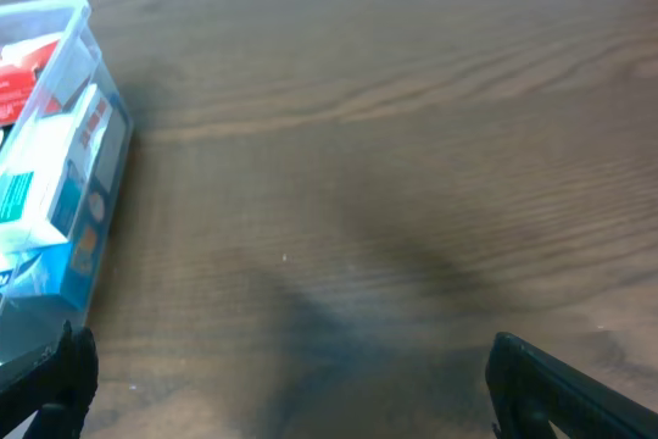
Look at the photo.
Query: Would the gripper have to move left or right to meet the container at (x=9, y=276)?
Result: left
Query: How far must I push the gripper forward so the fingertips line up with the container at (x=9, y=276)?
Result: about 0.116 meters
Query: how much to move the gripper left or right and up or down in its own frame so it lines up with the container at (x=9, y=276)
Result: left by 0.161 meters, down by 0.052 meters
